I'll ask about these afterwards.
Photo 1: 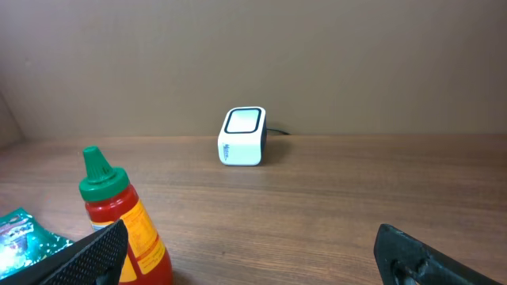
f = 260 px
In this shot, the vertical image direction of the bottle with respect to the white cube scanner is down.
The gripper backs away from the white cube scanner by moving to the right.
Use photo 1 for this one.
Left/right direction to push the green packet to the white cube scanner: right.
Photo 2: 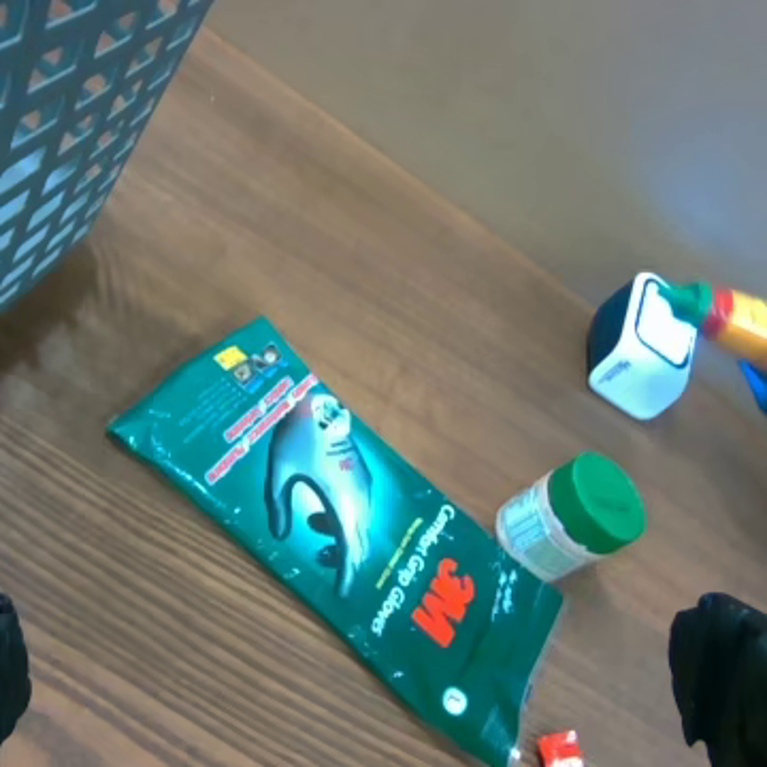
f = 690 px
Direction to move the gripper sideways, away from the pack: right.
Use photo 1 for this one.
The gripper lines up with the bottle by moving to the left.
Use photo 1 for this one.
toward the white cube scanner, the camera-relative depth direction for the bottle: farther
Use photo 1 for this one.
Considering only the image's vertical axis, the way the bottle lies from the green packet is up.
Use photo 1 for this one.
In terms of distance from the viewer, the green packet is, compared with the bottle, farther.
